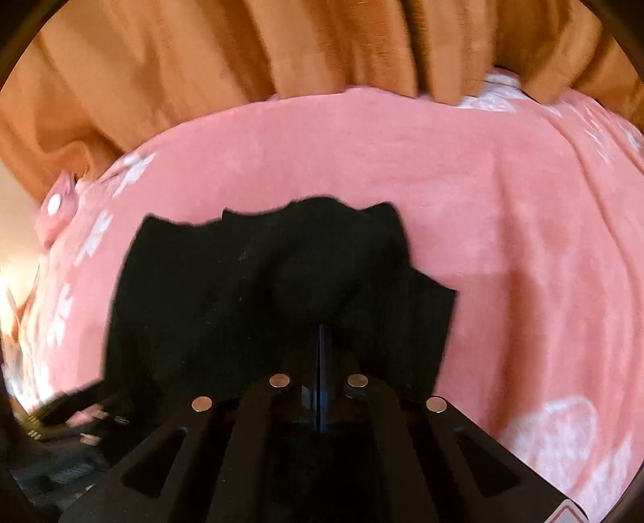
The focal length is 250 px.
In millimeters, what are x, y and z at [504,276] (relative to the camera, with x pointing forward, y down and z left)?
(123, 4, -112)

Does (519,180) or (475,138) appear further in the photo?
(475,138)

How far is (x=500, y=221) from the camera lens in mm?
140

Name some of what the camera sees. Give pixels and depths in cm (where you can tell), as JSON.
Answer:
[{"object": "black garment", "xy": [242, 290]}, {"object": "pink blanket", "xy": [503, 241], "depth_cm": 13.3}]

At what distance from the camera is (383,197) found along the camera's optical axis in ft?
0.572

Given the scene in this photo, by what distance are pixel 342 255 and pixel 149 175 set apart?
0.362 m

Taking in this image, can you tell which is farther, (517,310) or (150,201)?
(150,201)

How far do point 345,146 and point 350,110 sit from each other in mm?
79

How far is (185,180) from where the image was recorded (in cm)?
25.5

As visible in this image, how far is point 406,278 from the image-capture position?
12.4cm

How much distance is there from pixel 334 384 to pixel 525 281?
0.130 meters

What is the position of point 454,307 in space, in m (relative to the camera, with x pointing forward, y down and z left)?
(0.123, 0.021, -0.073)

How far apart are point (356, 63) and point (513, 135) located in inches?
8.58

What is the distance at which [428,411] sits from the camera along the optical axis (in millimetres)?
61

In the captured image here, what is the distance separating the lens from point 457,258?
0.138 metres

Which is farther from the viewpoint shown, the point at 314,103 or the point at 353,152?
the point at 314,103

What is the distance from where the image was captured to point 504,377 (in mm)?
97

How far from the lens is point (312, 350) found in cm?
9.5
